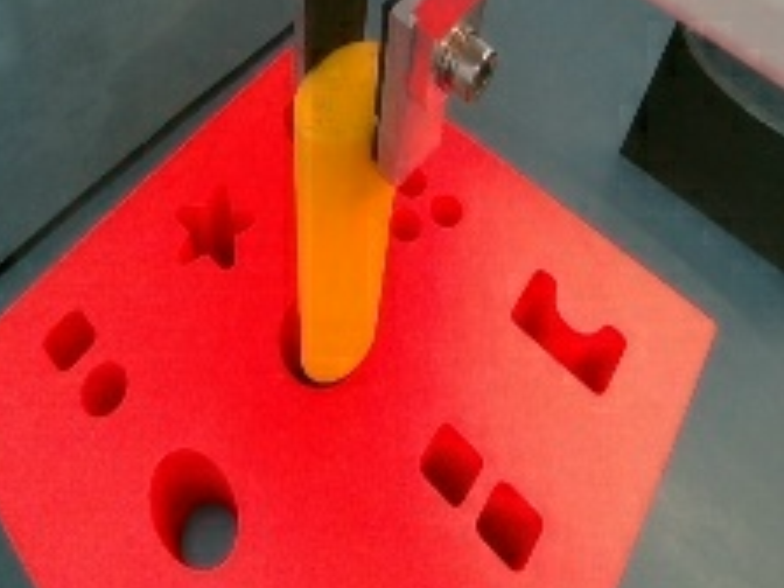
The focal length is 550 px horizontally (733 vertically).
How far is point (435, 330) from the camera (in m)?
0.23
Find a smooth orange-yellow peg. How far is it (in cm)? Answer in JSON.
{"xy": [344, 204], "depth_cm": 15.5}
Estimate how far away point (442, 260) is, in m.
0.24
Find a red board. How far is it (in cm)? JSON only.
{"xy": [481, 488], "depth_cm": 19.6}
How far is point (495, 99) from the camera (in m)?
0.36
